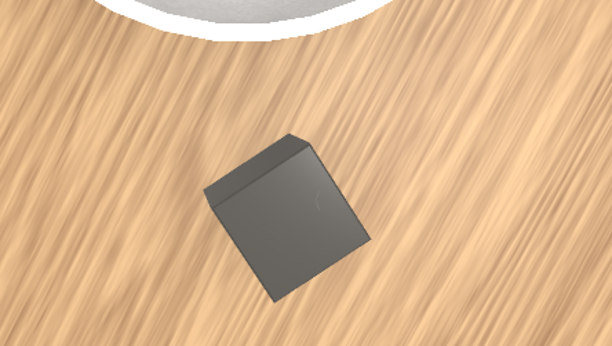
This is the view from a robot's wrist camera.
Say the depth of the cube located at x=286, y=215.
The estimated depth of the cube located at x=286, y=215 from the camera is 137 mm.
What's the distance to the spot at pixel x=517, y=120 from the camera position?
From the lens, the spot at pixel x=517, y=120 is about 167 mm away.
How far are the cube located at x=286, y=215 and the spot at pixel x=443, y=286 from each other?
The 3D distance between the cube located at x=286, y=215 and the spot at pixel x=443, y=286 comes to 49 mm.
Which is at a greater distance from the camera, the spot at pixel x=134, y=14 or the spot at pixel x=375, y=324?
Of the spot at pixel x=134, y=14 and the spot at pixel x=375, y=324, the camera is farther from the spot at pixel x=375, y=324.
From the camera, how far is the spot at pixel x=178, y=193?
From where the picture was taken, the spot at pixel x=178, y=193 is about 154 mm away.
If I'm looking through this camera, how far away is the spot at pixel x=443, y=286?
Looking through the camera, the spot at pixel x=443, y=286 is about 168 mm away.
